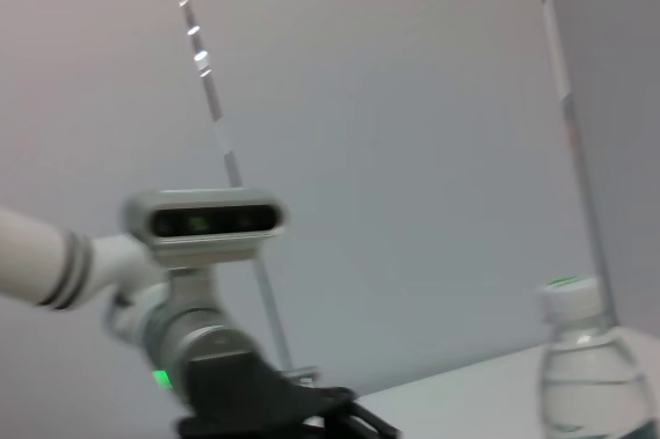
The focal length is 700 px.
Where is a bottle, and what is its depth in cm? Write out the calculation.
Pixel: (599, 422)
Edges: (545, 429), (653, 410)
Apparent span = sqrt((653 - 545)^2 + (429 - 410)^2) = 110 px
Physical span ≈ 5.6 cm
Depth = focal length * physical span / apparent span = 700 * 5.6 / 110 = 35.6 cm
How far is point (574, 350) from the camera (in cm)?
37.2
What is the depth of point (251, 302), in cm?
81.6
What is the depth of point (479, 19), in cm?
80.8
